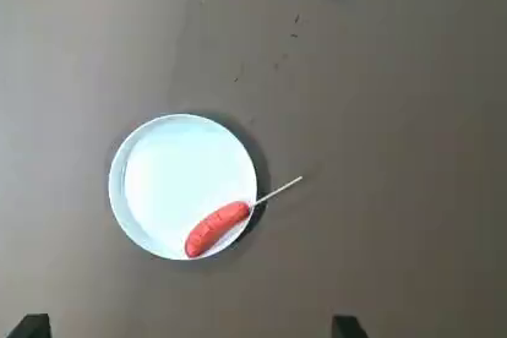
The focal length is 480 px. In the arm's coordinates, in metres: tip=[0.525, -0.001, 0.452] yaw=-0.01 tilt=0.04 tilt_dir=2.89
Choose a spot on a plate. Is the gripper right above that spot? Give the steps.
Plate: pixel (183, 164)
Going straight down, the gripper lands at: (228, 160)
Gap right in the picture ≈ -0.057 m
Gap up in the picture ≈ -0.006 m
Picture right, in the arm's axes = (cos(yaw), sin(yaw)) = (cos(-0.01), sin(-0.01)) = (1.000, -0.010)
Picture up, in the arm's axes = (-sin(yaw), cos(yaw)) = (0.010, 1.000)
Move = gap right × picture right + gap up × picture up = -0.057 × (1.000, -0.010) + (-0.006) × (0.010, 1.000) = (-0.057, -0.005) m
New position = tip + move = (0.525, -0.001) + (-0.057, -0.005) = (0.468, -0.006) m
Length of the move = √((-0.057)² + (-0.005)²) = 0.057 m
Lined up (within 0.02 m)? 0.057 ≥ 0.02, so no
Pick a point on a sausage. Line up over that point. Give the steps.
Sausage: pixel (228, 216)
Going straight down, the gripper lands at: (228, 160)
Gap right in the picture ≈ 0.000 m
Gap up in the picture ≈ -0.065 m
Picture right, in the arm's axes = (cos(yaw), sin(yaw)) = (cos(-0.01), sin(-0.01)) = (1.000, -0.010)
Picture up, in the arm's axes = (-sin(yaw), cos(yaw)) = (0.010, 1.000)
Move = gap right × picture right + gap up × picture up = 0.000 × (1.000, -0.010) + (-0.065) × (0.010, 1.000) = (-0.001, -0.065) m
New position = tip + move = (0.525, -0.001) + (-0.001, -0.065) = (0.524, -0.066) m
Length of the move = √((-0.001)² + (-0.065)²) = 0.065 m
Already lined up (within 0.02 m)? 0.065 ≥ 0.02, so no
